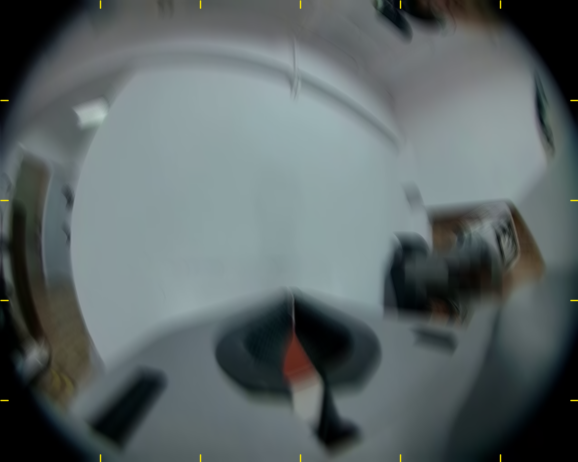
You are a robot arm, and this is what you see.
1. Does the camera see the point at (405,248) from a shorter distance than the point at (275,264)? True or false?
false
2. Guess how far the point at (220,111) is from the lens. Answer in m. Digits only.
0.433
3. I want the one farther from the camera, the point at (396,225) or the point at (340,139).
point at (396,225)
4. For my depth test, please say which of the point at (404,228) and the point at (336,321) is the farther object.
point at (404,228)
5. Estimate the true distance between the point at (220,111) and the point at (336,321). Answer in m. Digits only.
0.740
